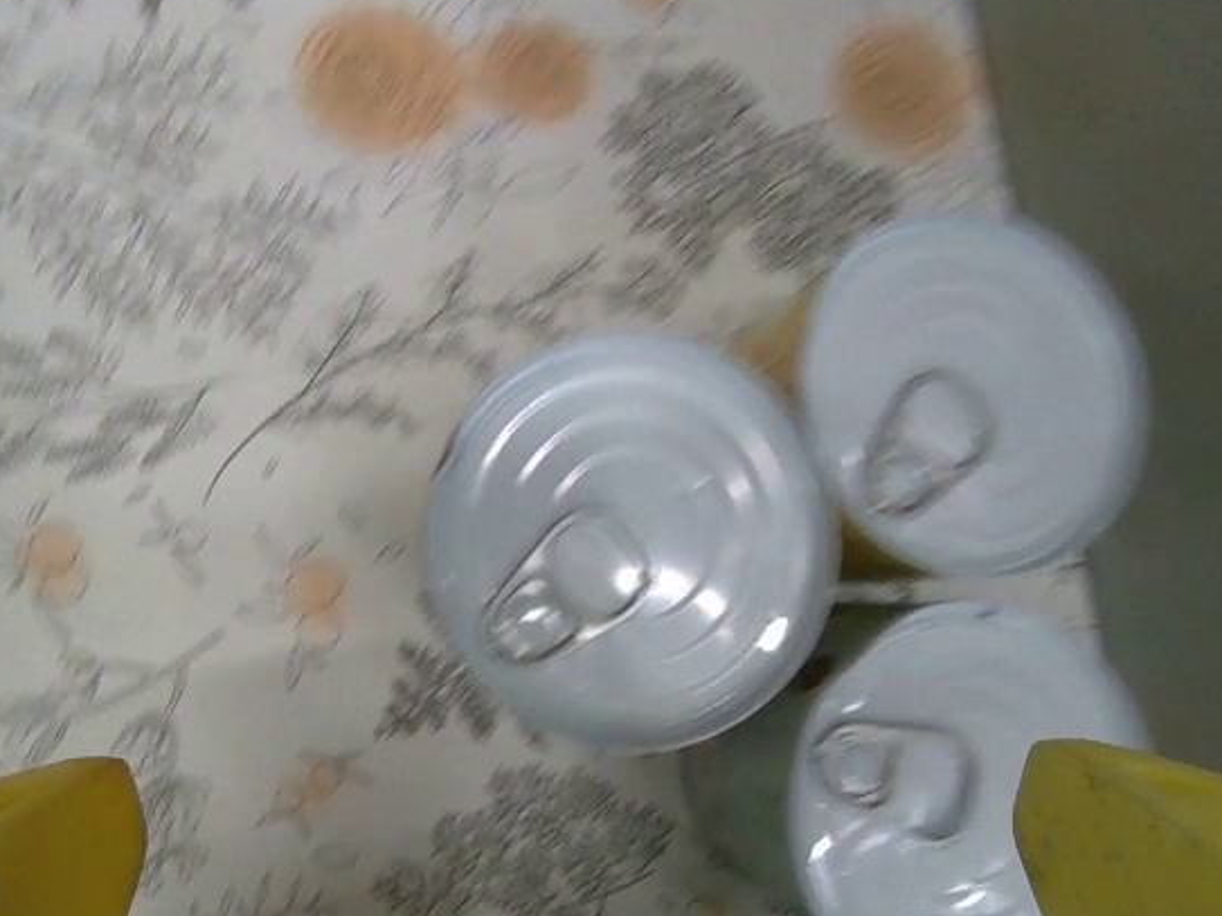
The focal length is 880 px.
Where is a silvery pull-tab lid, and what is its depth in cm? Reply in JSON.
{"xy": [635, 550], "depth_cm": 15.6}
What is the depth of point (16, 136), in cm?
20.6
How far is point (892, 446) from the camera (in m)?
0.17
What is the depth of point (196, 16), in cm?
21.8
